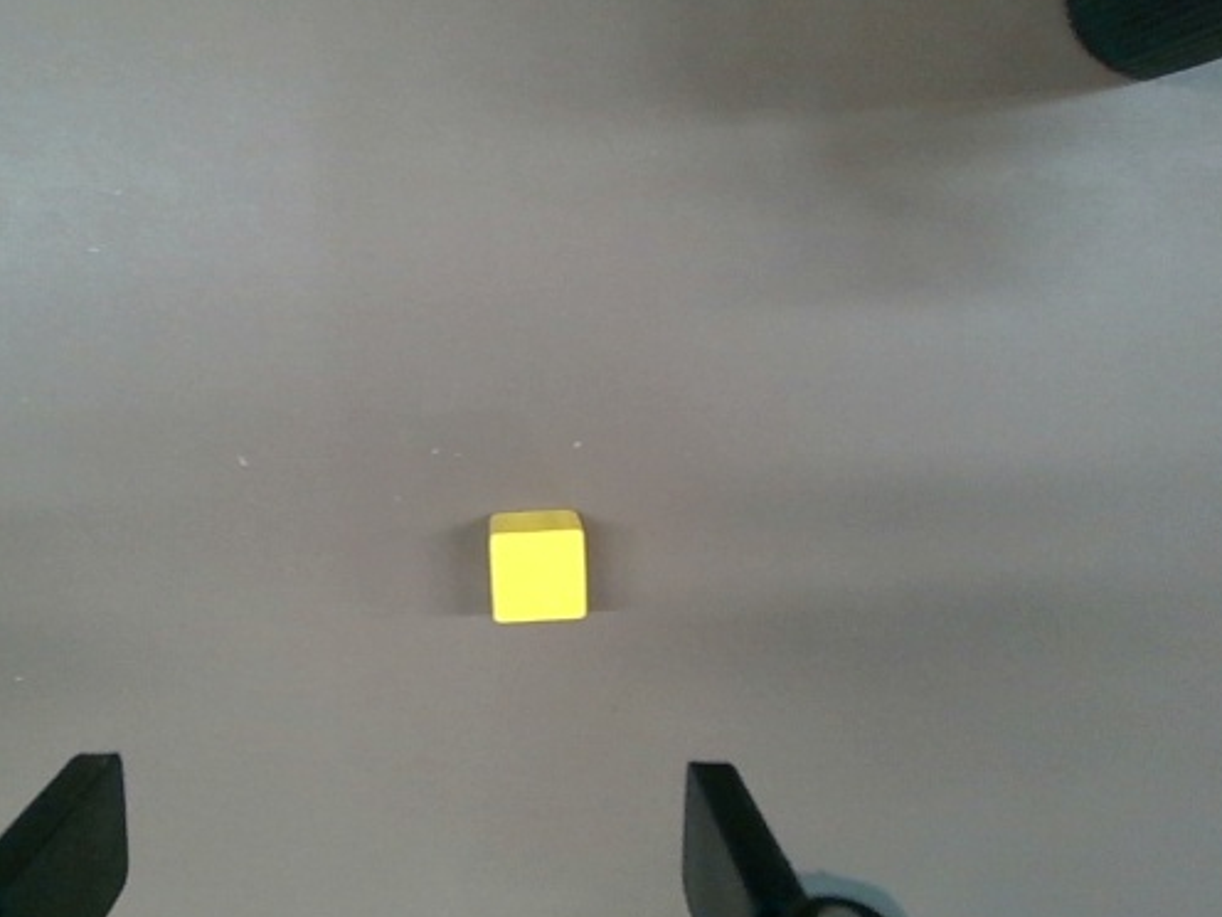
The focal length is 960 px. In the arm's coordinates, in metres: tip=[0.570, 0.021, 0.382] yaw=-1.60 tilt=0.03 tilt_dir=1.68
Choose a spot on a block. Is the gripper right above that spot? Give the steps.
Block: at (538, 565)
Where the gripper would land: (473, 461)
Error right in the image ≈ 0.034 m
Error up in the image ≈ -0.048 m
Image right, in the arm's axes = (cos(yaw), sin(yaw)) = (cos(-1.60), sin(-1.60)) = (-0.029, -1.000)
Image up, in the arm's axes = (-sin(yaw), cos(yaw)) = (1.000, -0.029)
Move = error right × image right + error up × image up = 0.034 × (-0.029, -1.000) + (-0.048) × (1.000, -0.029) = (-0.049, -0.033) m
New position = tip + move = (0.570, 0.021) + (-0.049, -0.033) = (0.521, -0.012) m
Length of the move = √((-0.049)² + (-0.033)²) = 0.059 m
Lined up (within 0.02 m)? 0.059 ≥ 0.02, so no
